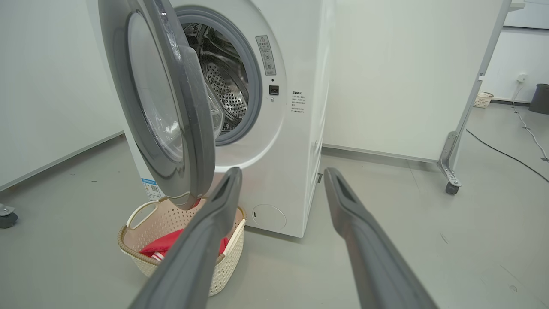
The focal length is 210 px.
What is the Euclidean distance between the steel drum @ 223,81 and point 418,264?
Approx. 83.2 cm

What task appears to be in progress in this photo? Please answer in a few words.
Loading or unloading laundry

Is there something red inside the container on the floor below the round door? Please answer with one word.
Yes

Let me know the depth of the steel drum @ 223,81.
Approx. 77.5 cm

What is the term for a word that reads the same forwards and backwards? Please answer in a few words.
A palindrome

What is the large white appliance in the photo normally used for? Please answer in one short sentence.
It is normally used for washing clothes.

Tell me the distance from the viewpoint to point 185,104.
Approx. 24.4 cm

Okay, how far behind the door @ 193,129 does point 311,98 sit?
Approx. 15.8 cm

